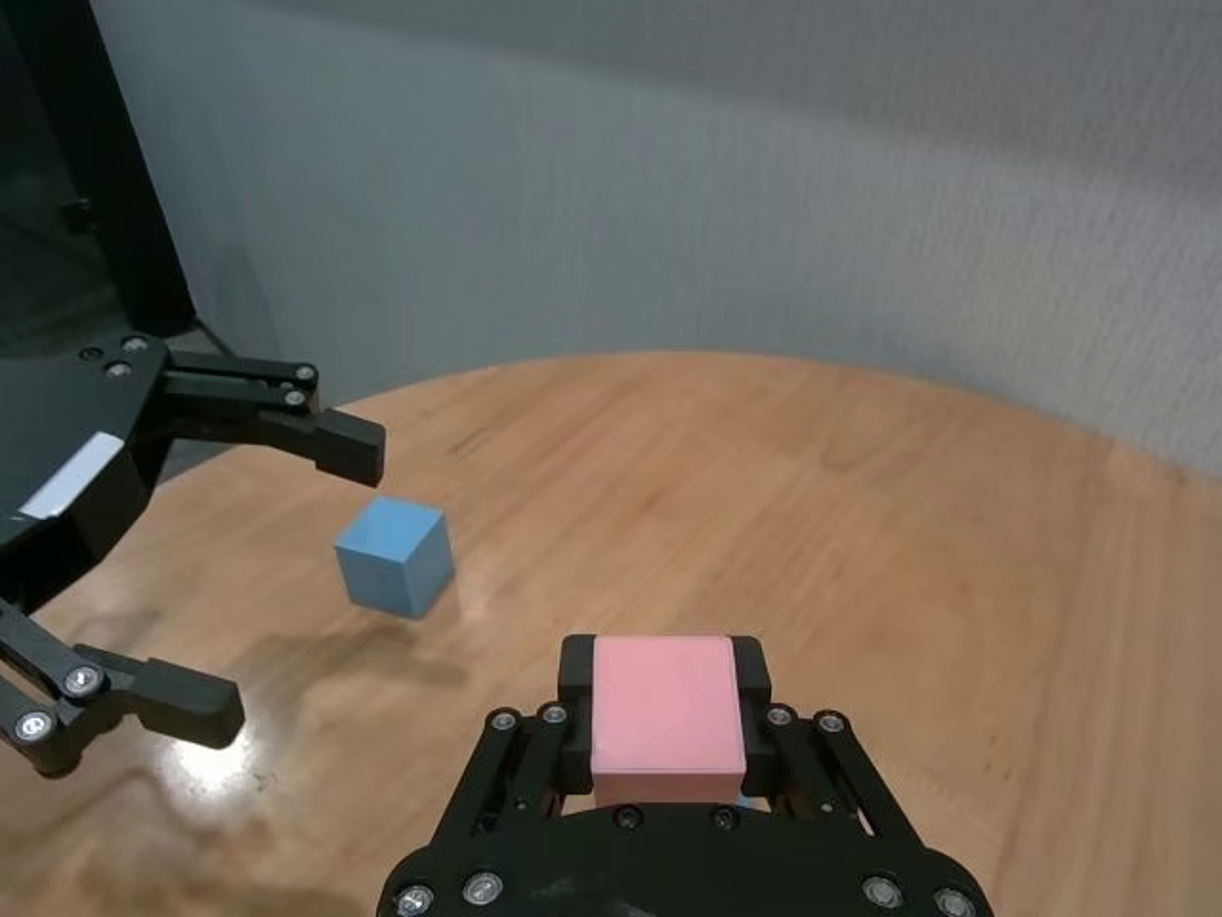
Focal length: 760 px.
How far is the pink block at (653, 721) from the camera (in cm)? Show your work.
Real size ≈ 2.7 cm
Edges: (592, 721), (739, 721)
Size in the image = 739 - 592 = 147 px
Distance = focal length × real size / size in the image = 760 × 2.7 / 147 = 14.0 cm
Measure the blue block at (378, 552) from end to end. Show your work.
Real size ≈ 4.7 cm
Edges: (336, 543), (453, 570)
Size in the image = √((453 - 336)² + (570 - 543)²) = 120 px
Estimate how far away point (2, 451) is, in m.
0.165
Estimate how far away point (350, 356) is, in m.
1.239
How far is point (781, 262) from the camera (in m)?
0.495
